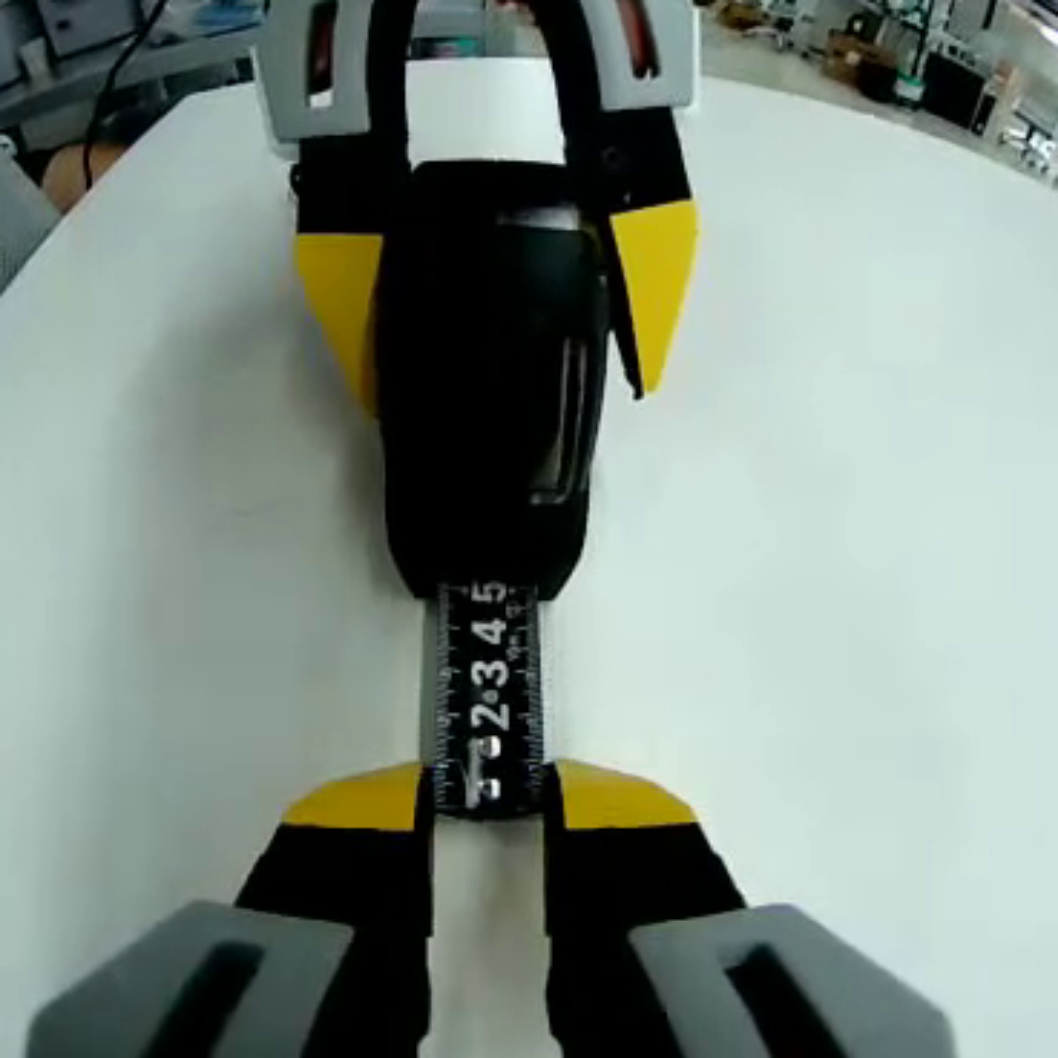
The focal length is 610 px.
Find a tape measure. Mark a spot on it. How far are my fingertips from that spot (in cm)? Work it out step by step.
Where the fingertips would meet: pixel (512, 759), depth ~ 12.5 cm
Tape measure: pixel (487, 691), depth ~ 12.1 cm
Forward = object depth - fingertip depth = 12.1 - 12.5 = -0.4 cm
Right of the fingertips ~ -0.5 cm
Down from the fingertips ~ -1.8 cm
Distance = sqrt(forward**2 + right**2 + down**2) = sqrt((-0.4)**2 + (-0.5)**2 + (-1.8)**2) = 1.9 cm
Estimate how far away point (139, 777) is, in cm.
12.0
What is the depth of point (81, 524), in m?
0.161
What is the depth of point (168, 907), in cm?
10.1
